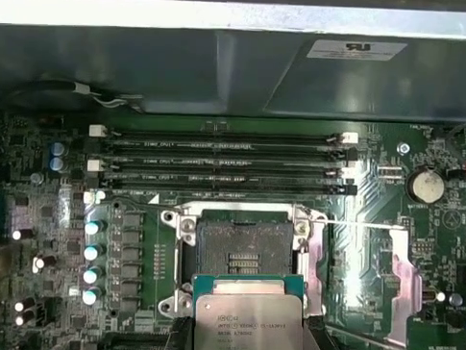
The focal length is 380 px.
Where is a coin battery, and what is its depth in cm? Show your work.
Pixel: (426, 185)
Edge pixels: (407, 186), (445, 186)
Size in the image = 445 - 407 = 38 px
Real size: about 2.3 cm
Distance from the camera = focal length * real size / size in the image = 380 * 2.3 / 38 = 23.0 cm
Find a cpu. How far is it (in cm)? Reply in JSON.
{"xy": [248, 338], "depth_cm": 15.1}
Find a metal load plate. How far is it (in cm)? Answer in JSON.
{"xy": [404, 273], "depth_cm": 18.4}
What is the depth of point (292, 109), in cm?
22.2
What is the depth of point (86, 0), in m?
0.087
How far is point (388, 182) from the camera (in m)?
0.239
